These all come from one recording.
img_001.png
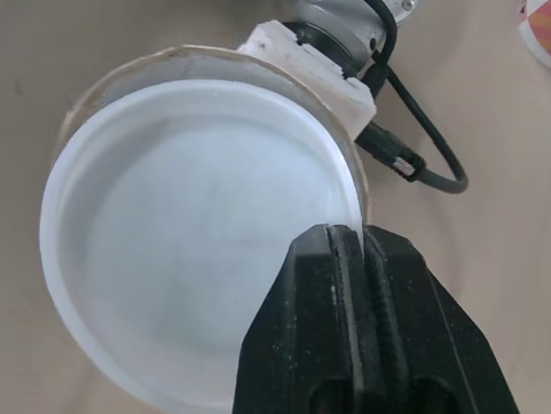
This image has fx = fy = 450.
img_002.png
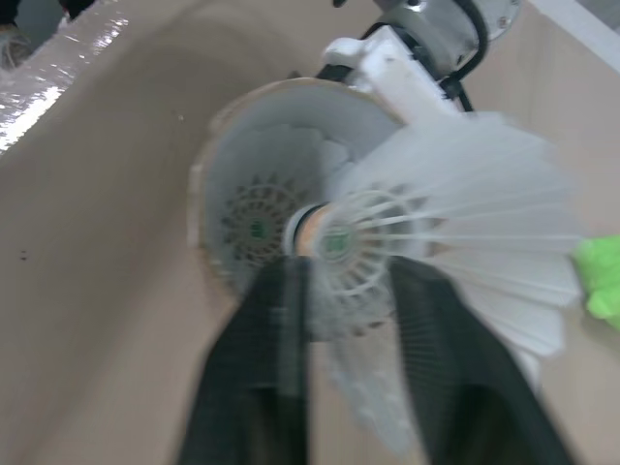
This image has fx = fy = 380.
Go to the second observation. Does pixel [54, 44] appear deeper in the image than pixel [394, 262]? yep
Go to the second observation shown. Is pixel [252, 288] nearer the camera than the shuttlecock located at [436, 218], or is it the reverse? pixel [252, 288]
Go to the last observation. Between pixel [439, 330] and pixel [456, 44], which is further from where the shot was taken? pixel [456, 44]
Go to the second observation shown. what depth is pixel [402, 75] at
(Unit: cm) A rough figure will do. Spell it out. sixteen centimetres
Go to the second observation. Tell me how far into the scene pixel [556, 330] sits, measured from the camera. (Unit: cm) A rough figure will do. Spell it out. eleven centimetres
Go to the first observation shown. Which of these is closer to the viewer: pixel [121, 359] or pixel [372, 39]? pixel [121, 359]
